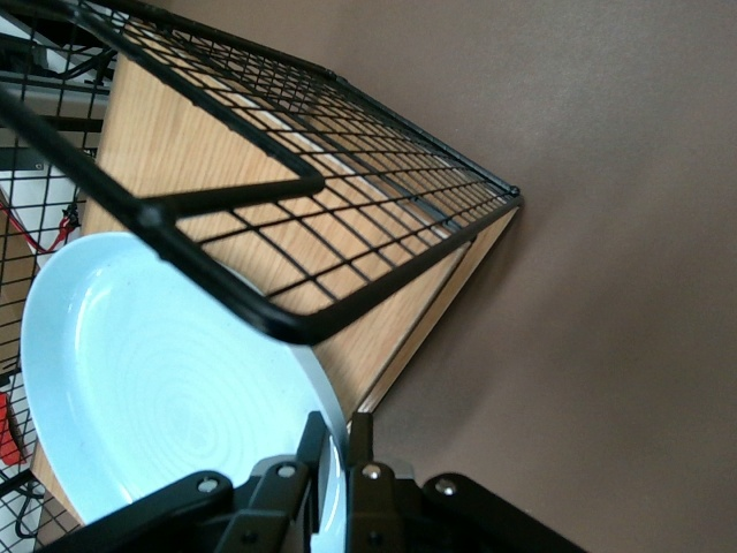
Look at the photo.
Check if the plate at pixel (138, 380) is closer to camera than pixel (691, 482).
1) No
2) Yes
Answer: 2
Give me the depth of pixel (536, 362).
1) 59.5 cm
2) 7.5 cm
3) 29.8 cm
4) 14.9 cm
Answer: 3
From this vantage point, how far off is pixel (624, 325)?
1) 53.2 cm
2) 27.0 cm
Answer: 2
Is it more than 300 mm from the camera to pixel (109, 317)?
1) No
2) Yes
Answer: 1
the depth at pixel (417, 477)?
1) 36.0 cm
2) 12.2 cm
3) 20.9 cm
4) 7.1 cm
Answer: 1
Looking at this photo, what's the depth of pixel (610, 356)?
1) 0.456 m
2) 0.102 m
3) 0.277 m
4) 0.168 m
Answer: 3
